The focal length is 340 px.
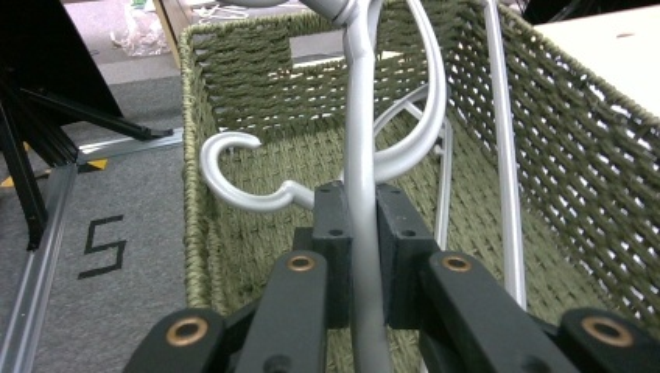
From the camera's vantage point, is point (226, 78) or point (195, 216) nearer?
point (195, 216)

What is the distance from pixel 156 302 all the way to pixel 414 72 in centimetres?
83.7

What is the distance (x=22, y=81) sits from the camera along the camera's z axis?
985 millimetres

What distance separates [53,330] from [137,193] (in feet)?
1.382

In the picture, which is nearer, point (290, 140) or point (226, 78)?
point (226, 78)

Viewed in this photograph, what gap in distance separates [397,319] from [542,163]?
0.243 metres

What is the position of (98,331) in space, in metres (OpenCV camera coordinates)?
(-0.556, 0.350, 0.806)

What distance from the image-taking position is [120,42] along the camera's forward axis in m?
1.704

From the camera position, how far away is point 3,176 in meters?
1.083

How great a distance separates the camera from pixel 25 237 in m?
0.966

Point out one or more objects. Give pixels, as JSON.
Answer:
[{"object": "grey hanger", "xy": [361, 156]}]

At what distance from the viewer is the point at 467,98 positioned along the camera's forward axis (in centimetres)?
33.8

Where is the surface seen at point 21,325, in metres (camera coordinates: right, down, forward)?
(-0.741, 0.334, 0.806)

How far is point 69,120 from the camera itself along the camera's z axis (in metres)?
1.132

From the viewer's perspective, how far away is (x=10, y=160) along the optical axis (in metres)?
0.940

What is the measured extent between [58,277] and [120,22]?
5.002 ft

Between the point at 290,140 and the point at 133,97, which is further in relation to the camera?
the point at 133,97

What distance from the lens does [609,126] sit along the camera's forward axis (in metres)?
0.210
